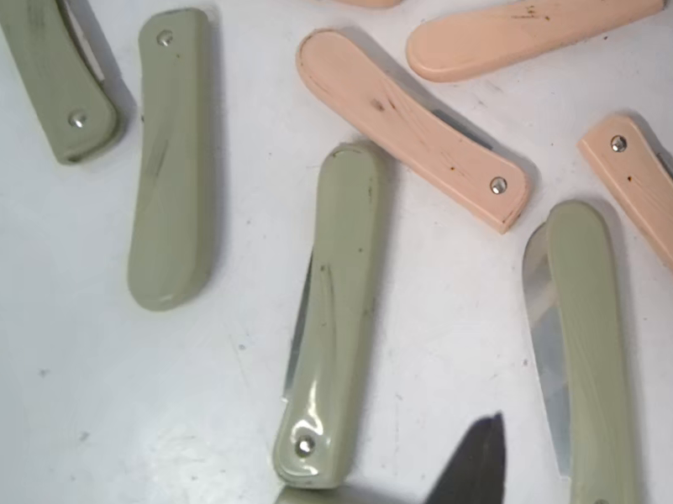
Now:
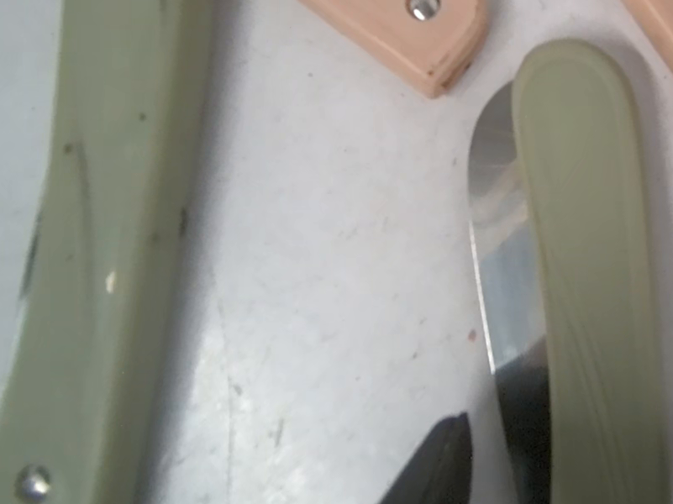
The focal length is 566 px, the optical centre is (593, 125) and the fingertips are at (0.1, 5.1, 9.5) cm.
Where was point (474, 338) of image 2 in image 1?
[526, 364]
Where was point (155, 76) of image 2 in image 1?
[365, 229]
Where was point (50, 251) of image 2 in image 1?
[313, 322]
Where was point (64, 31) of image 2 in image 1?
[319, 208]
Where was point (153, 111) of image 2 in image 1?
[366, 247]
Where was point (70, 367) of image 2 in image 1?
[323, 384]
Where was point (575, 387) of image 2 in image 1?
[582, 388]
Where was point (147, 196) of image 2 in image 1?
[362, 292]
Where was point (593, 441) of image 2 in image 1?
[592, 417]
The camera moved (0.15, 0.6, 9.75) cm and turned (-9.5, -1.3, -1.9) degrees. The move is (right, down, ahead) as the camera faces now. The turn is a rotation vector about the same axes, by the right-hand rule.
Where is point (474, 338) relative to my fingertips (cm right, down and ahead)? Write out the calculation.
In image 1: (526, 364)
Lens distortion: small, but non-square pixels can throw off triangulation
Estimated depth ≈ 10.2 cm
Right of the camera ≈ -2.2 cm
Down from the camera ≈ 3.6 cm
Offset = (right, down, depth) − fingertips = (-2.2, 3.6, 10.2) − (0.1, 5.1, 9.5) = (-2.3, -1.5, 0.7) cm
Would closing now pinch that exact spot? maybe
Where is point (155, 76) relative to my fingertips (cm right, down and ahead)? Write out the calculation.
In image 1: (365, 229)
Lens distortion: small
Without the rotation = (365, 229) rotated by (9.5, 1.3, 1.9) degrees = (381, 126)
Disparity in x = 381 − 155 = 226 px
Pixels from centre = 381 − 593 = -212 px
Depth = (focal length × move right − pixels from centre × move ahead) / disparity = (566 × 0.15 − (-212) × 9.75) / 226 = (84.9 − (-2067)) / 226 = 2151.9 / 226 = 9.5 cm
Right of the camera = (x − centre x) × depth / focal length = (155 − 593) × 9.5 / 566 = -7.4 cm
Down from the camera = (y − centre y) × depth / focal length = (76 − 125) × 9.5 / 566 = -0.8 cm
Offset = (right, down, depth) − fingertips = (-7.4, -0.8, 9.5) − (0.1, 5.1, 9.5) = (-7.5, -5.9, 0.0) cm
Would closing now pinch that exact spot? no
